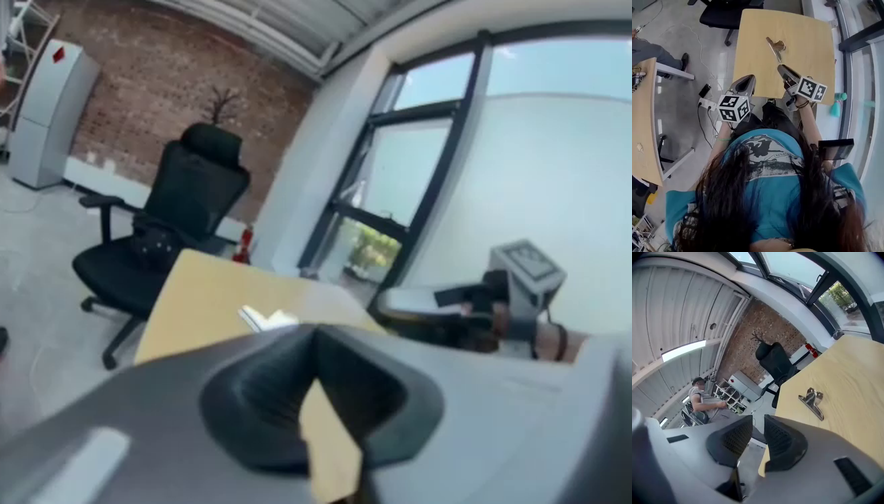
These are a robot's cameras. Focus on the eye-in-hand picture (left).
### distance from camera to the black office chair at (172, 230)?
[1] 0.9 m
[2] 1.6 m
[1] 0.9 m

### Is it the point at (269, 292) or the point at (373, 265) that's closer to the camera?
[1] the point at (269, 292)
[2] the point at (373, 265)
[1] the point at (269, 292)

### Please tell me whether the point at (381, 132) or the point at (148, 203) is farther from the camera.
[1] the point at (148, 203)
[2] the point at (381, 132)
[2] the point at (381, 132)

### In this picture, how far from the camera is the point at (295, 195)?
[1] 1.7 m
[2] 3.8 m
[1] 1.7 m

